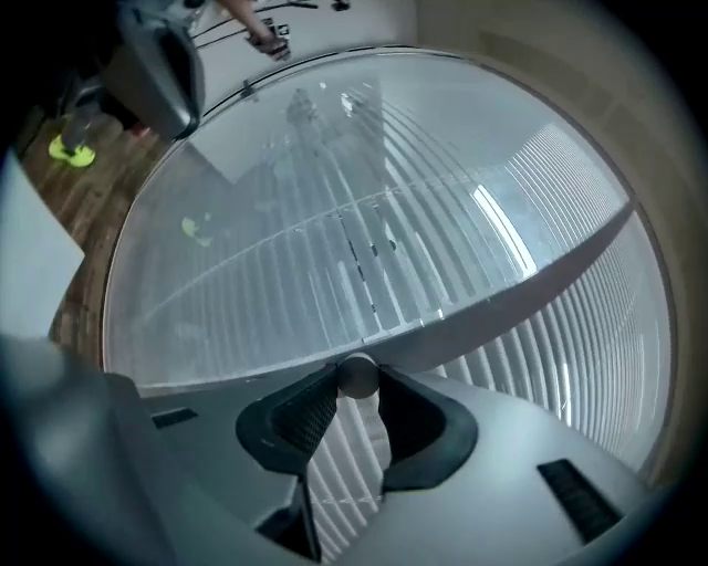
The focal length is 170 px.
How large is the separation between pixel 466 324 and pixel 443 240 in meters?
0.083

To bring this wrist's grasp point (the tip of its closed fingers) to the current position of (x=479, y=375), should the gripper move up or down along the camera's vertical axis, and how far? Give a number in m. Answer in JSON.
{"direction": "down", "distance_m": 0.025}

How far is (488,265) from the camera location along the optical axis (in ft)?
0.444

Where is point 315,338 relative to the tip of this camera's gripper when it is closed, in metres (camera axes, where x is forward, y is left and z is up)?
(0.035, 0.028, 0.002)

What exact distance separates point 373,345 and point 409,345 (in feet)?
0.088

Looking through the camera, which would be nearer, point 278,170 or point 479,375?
point 479,375

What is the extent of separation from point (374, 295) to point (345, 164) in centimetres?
18.5

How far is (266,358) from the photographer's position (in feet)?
0.465

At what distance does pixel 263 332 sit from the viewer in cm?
15.1

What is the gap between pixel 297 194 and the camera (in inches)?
7.76

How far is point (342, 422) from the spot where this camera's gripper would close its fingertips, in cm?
6.6

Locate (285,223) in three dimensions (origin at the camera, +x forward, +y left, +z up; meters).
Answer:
(0.186, 0.082, 0.069)

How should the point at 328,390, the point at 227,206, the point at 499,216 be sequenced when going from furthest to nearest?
the point at 227,206 → the point at 499,216 → the point at 328,390

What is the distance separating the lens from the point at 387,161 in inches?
7.57

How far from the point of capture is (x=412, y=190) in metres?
0.172

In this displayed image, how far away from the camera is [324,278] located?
15.8 centimetres

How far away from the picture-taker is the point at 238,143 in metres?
0.278

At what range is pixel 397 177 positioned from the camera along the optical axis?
0.181m

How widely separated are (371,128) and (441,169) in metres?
0.156

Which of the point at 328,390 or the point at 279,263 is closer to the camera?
the point at 328,390

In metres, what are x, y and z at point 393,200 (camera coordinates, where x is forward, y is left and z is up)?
(0.172, -0.043, 0.090)

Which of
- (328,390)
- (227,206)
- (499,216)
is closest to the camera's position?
(328,390)

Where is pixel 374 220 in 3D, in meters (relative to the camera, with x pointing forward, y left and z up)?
(0.168, -0.021, 0.064)

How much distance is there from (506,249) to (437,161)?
14.1 cm

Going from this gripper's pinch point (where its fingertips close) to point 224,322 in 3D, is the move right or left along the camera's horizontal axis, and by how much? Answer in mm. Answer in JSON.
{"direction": "left", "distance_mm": 145}

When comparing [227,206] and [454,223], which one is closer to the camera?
[454,223]

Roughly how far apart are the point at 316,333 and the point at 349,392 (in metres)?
0.058
